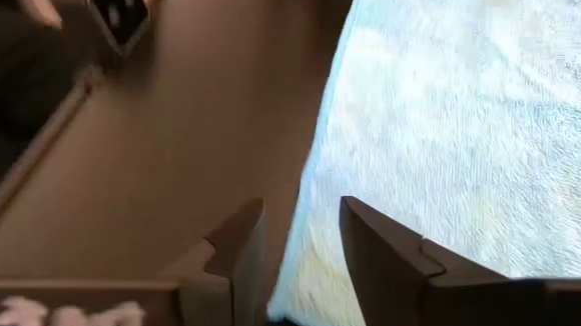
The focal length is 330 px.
Does the light blue microfiber towel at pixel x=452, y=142 appear on the right-hand side relative to the gripper? Return a boolean.

True

Robot, how far forward along the gripper's pointing direction is the light blue microfiber towel from your fingertips, in inches?

Around 3.0 inches.

